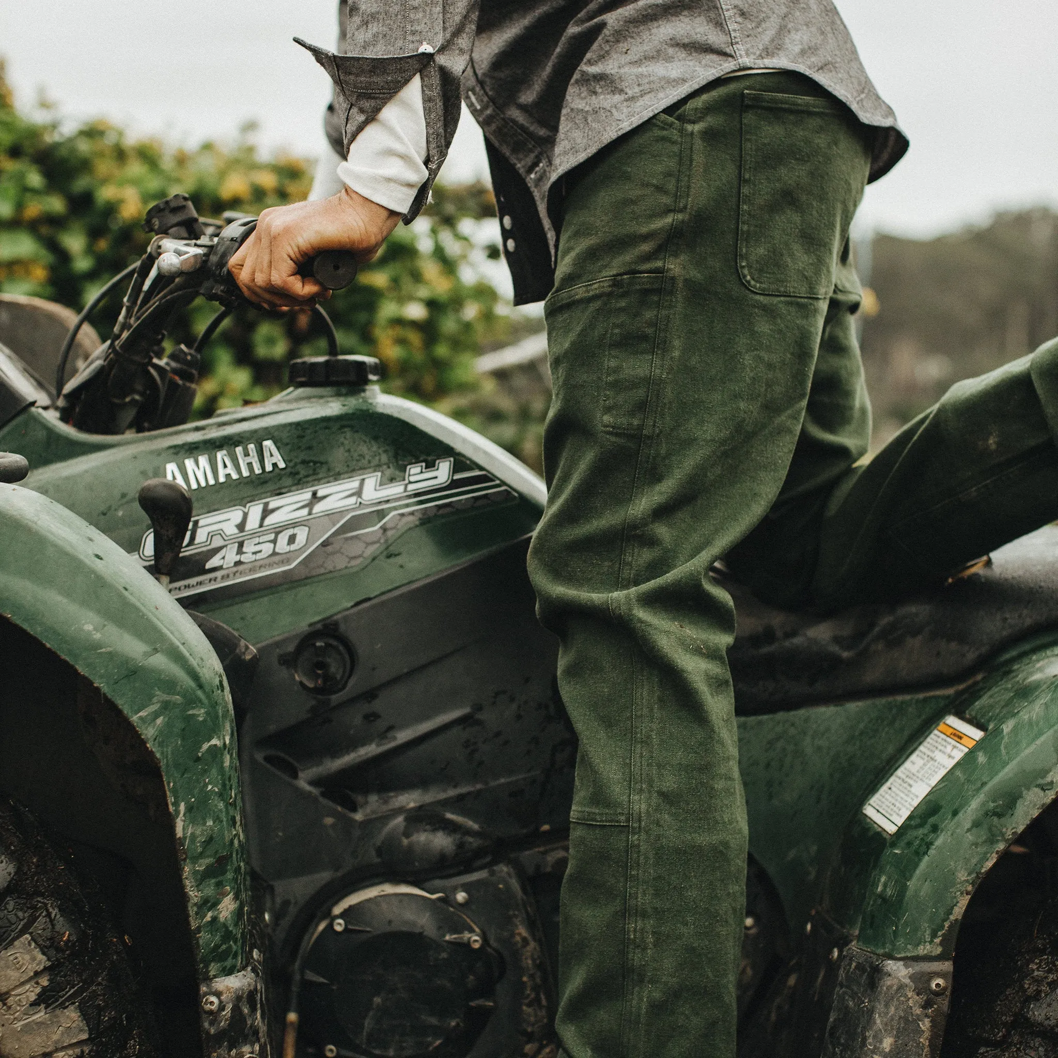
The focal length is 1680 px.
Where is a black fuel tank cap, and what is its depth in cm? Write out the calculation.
Location: (335, 371)
Opposite edges: (290, 372), (381, 369)
Apparent size = √((381 − 290)² + (372 − 369)²) = 91 px
True size ≈ 8.2 cm
Distance from the camera = focal length × true size / apparent size = 1680 × 8.2 / 91 = 151.4 cm
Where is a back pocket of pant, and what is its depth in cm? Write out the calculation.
Location: (796, 191)
Opposite edges: (787, 295), (802, 96)
Apparent size = √((802 − 787)² + (295 − 96)²) = 200 px
True size ≈ 15.6 cm
Distance from the camera = focal length × true size / apparent size = 1680 × 15.6 / 200 = 131.0 cm
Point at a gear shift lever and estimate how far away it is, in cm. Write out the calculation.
Location: (166, 522)
Opposite edges: (163, 477), (167, 587)
Apparent size = √((167 − 163)² + (587 − 477)²) = 110 px
True size ≈ 9.0 cm
Distance from the camera = focal length × true size / apparent size = 1680 × 9.0 / 110 = 137.5 cm
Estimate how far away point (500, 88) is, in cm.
150.1
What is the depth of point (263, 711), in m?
1.454
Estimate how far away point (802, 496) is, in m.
1.480
